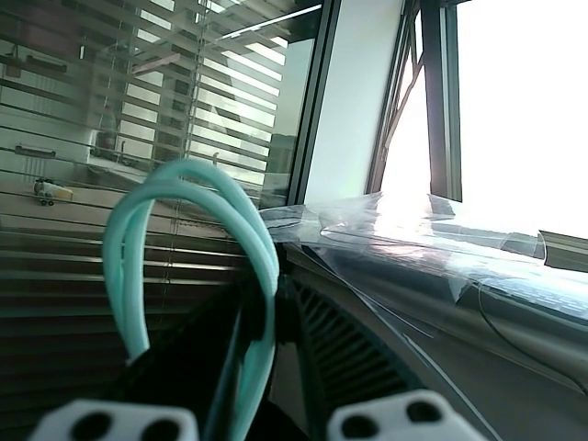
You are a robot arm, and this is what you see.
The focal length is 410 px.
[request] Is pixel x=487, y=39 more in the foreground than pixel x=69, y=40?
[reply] no
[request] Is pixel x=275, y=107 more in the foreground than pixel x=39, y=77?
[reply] no
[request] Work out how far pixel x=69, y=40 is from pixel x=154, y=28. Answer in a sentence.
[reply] It's about 10.5 cm.
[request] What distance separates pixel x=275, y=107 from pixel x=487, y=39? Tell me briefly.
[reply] About 45.9 cm, straight-line.
